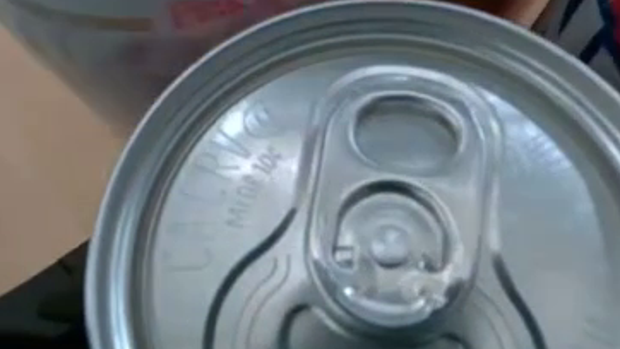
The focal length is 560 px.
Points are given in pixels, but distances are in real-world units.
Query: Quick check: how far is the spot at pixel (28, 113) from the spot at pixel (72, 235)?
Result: Somewhere around 8 centimeters.
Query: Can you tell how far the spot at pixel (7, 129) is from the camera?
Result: About 34 centimeters.
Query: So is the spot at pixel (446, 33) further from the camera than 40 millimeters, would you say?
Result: Yes.
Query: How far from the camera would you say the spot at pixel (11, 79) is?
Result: Approximately 35 centimeters.
